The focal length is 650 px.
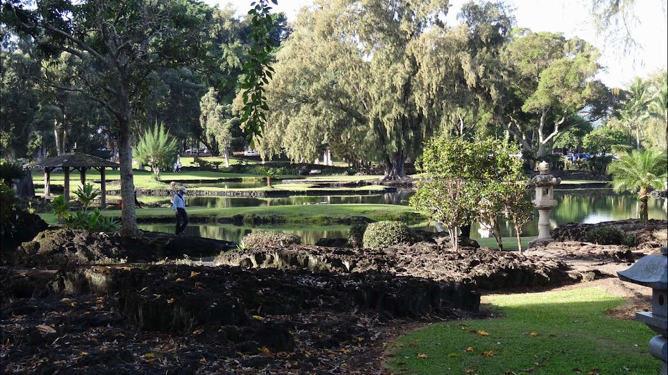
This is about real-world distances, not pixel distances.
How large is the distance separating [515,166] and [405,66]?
31.2m

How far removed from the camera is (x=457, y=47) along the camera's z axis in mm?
45344

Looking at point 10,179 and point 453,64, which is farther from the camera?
point 453,64

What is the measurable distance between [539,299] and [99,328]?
7.33 m

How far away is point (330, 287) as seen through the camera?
29.5ft

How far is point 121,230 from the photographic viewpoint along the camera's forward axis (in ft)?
54.0

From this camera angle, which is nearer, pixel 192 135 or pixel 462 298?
pixel 462 298

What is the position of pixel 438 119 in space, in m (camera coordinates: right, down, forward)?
(7.60, -4.96, 47.16)

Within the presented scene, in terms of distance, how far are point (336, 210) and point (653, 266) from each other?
25140 mm

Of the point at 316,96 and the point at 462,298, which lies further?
the point at 316,96

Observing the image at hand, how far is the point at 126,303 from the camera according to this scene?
23.1 ft

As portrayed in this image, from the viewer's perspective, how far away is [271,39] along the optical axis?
5055mm

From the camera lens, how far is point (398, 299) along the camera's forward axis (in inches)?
344

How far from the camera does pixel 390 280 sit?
9555 mm

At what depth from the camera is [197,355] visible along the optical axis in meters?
5.86

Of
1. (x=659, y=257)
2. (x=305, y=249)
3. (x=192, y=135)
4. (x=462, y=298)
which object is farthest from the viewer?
(x=192, y=135)

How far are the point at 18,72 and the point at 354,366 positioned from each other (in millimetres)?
49231

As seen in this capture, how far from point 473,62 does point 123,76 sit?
32822 mm

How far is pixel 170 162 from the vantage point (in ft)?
173

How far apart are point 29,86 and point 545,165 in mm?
42331

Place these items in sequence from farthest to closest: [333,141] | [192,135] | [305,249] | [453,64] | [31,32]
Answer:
1. [192,135]
2. [333,141]
3. [453,64]
4. [31,32]
5. [305,249]

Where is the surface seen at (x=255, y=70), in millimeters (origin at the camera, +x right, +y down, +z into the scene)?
(-606, -900, 4973)

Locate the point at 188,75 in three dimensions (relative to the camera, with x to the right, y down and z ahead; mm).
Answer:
(-15699, -12081, 69500)
